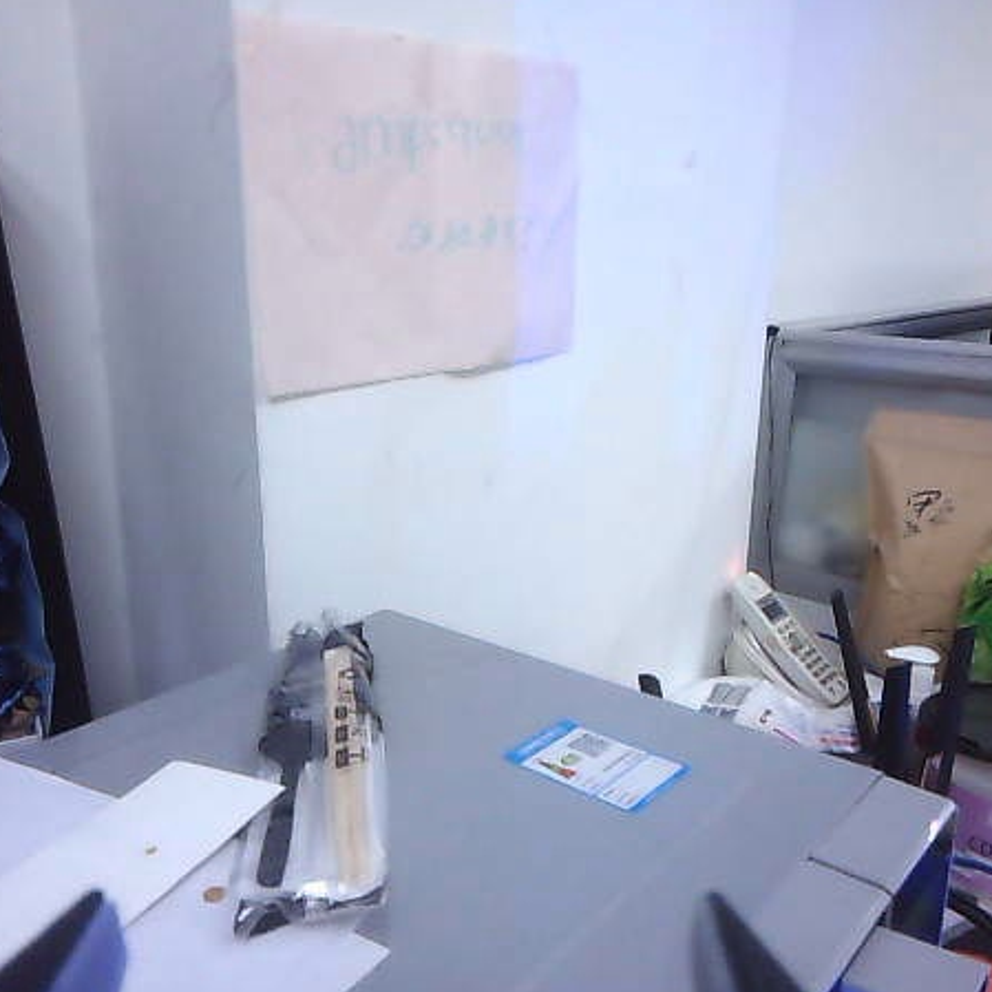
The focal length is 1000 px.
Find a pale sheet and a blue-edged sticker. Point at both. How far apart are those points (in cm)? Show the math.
Pale sheet: pixel (400, 219), depth: about 64.7 cm
Blue-edged sticker: pixel (595, 765), depth: about 41.3 cm
Offset across the image: about 30.9 cm
Depth offset = 64.7 - 41.3 = 23.4 cm
Straight-line distance = sqrt(offset across the image^2 + depth offset^2) = sqrt(30.9^2 + 23.4^2) = 38.8 cm
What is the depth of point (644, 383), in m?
0.877
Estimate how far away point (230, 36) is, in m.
0.545
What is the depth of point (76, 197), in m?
0.683
